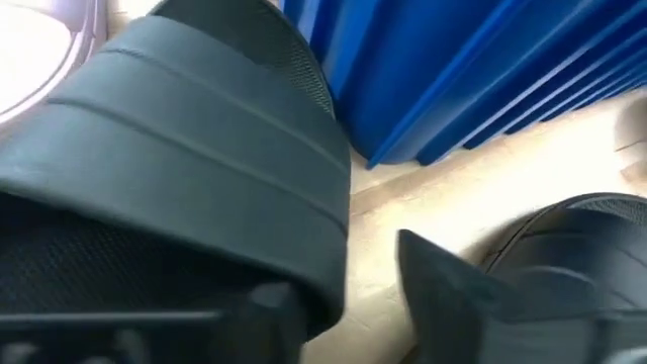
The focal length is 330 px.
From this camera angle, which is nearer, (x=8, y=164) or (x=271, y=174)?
(x=8, y=164)

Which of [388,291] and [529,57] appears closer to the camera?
[529,57]

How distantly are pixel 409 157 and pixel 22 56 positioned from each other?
0.560 ft

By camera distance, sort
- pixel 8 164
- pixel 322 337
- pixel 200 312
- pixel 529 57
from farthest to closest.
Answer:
pixel 322 337
pixel 529 57
pixel 8 164
pixel 200 312

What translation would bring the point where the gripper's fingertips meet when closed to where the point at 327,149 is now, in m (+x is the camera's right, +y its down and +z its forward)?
(-0.010, -0.033, 0.019)

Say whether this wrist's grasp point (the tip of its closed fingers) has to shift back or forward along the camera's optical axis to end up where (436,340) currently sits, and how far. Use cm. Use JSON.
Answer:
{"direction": "back", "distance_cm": 3.4}

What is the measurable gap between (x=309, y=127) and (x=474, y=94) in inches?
2.38

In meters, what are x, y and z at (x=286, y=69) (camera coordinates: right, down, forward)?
(-0.017, -0.048, 0.136)

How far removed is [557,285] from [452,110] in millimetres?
74

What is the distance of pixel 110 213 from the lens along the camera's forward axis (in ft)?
0.248

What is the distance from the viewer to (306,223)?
103mm

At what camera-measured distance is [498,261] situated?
15.3 cm

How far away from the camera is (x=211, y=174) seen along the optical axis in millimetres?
93

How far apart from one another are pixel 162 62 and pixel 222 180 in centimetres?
3.9

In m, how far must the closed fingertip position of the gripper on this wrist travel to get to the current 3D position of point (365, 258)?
0.050

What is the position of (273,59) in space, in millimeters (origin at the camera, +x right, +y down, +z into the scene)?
(-21, -51, 132)

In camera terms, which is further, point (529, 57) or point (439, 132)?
point (439, 132)

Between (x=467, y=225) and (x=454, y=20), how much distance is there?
0.391ft

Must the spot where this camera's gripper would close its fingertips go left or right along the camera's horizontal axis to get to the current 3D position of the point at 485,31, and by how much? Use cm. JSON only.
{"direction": "right", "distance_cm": 3.1}

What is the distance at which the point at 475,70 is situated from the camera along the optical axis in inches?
3.91

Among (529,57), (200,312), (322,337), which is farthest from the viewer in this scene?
(322,337)

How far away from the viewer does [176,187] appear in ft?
0.282

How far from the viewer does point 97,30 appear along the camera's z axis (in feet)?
0.497

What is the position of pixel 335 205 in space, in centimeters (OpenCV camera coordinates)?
(0.3, 0.7, 11.6)

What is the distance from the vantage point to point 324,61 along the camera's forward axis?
0.484 ft

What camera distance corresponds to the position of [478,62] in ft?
0.313

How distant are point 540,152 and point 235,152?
0.197 meters
